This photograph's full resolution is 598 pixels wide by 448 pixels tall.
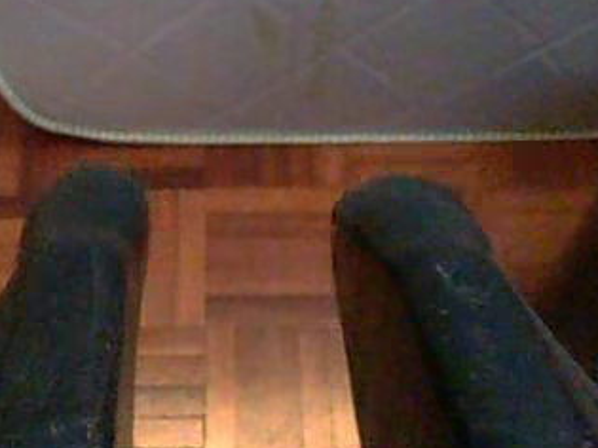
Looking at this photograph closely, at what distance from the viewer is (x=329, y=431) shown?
60.4 cm

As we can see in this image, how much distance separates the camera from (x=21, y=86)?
601mm

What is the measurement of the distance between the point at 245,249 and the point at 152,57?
0.18 meters

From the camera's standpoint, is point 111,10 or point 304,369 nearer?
point 111,10

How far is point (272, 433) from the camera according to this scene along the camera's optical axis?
60.1cm

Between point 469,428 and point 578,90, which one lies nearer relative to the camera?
point 469,428

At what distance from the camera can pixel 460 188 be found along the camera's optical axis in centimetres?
68.7

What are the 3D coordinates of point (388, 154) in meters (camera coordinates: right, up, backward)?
(0.077, 0.063, -0.699)

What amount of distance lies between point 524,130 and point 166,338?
354mm

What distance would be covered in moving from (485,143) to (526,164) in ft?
0.13

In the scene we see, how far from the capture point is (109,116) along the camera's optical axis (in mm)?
646

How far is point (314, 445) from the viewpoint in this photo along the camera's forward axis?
23.59 inches

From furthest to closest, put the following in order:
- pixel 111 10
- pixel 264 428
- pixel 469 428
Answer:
1. pixel 264 428
2. pixel 111 10
3. pixel 469 428

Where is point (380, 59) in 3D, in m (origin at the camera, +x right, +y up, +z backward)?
(0.061, 0.126, -0.594)

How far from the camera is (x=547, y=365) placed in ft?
0.22

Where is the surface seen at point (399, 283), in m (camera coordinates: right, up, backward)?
(0.009, -0.006, -0.078)

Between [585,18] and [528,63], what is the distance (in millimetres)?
56

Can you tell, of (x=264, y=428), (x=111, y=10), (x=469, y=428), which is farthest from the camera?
(x=264, y=428)

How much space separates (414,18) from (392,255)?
19.74 inches

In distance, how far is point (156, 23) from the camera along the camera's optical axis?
54.0 centimetres

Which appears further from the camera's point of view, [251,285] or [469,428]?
[251,285]

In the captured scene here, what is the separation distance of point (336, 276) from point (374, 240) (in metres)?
0.02

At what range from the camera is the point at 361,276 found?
0.296 ft
